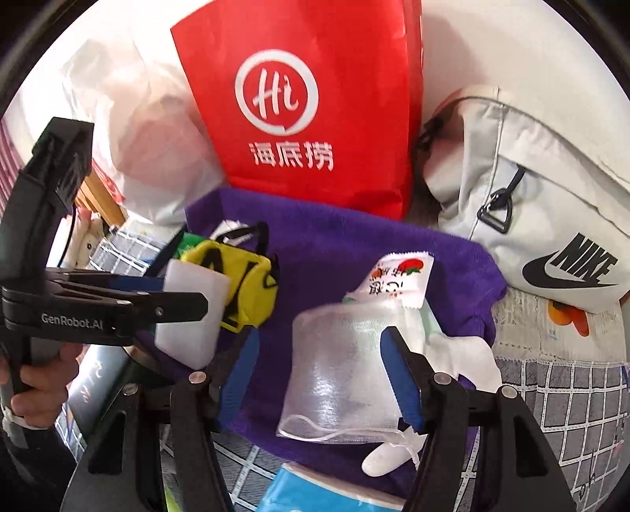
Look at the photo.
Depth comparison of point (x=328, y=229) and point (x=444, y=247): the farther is point (x=328, y=229).
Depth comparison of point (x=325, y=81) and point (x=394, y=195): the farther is point (x=394, y=195).
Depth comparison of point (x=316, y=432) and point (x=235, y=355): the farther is point (x=316, y=432).
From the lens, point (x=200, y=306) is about 5.6 inches away.
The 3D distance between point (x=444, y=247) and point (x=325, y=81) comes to 6.9 inches.
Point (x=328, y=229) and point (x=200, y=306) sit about 6.0 inches from each other.
